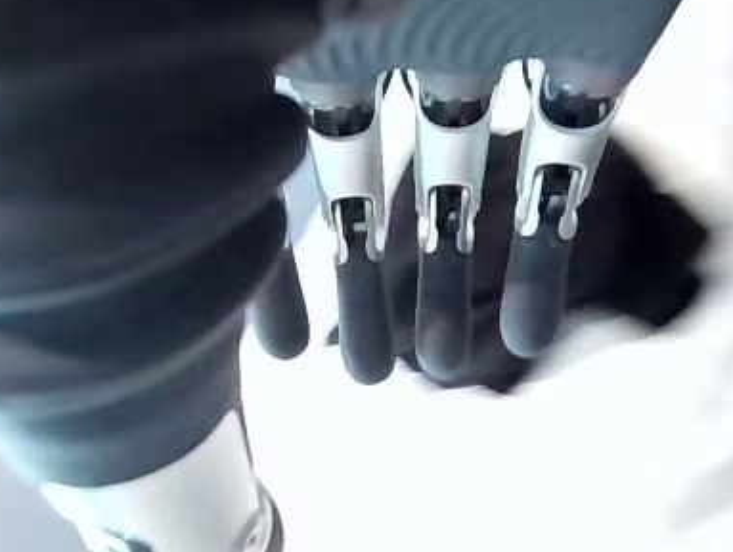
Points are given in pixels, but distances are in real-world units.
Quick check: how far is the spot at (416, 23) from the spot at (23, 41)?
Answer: roughly 5.3 cm
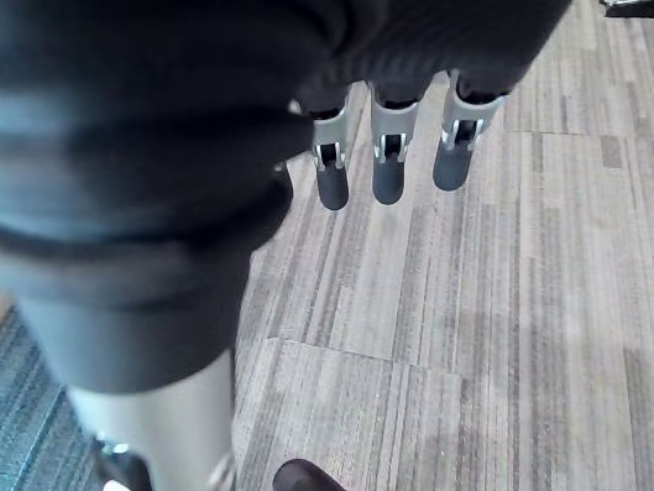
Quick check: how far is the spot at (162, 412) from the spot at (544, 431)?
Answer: roughly 60.5 cm
